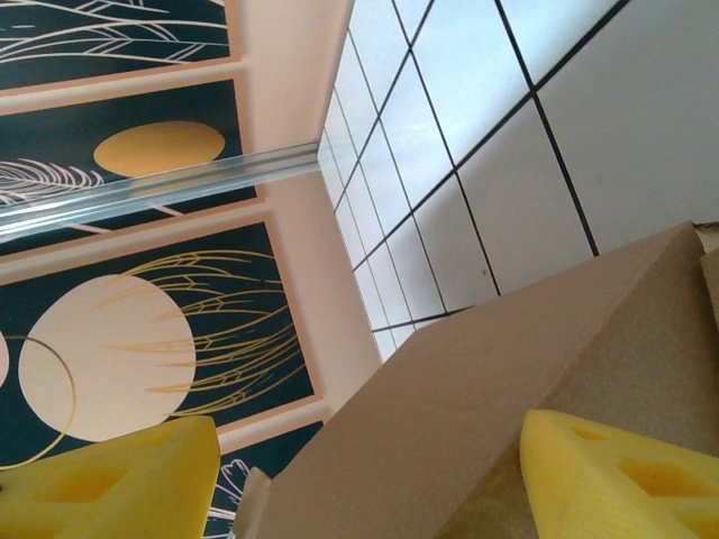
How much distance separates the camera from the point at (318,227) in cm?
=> 77.8 cm
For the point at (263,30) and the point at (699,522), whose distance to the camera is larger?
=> The point at (263,30)
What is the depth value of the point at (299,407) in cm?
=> 72.1 cm
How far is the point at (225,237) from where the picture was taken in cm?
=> 75.0 cm
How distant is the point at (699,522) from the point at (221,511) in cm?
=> 74.6 cm
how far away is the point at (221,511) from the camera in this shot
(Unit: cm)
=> 67.5 cm
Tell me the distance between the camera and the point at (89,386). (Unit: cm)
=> 67.4 cm
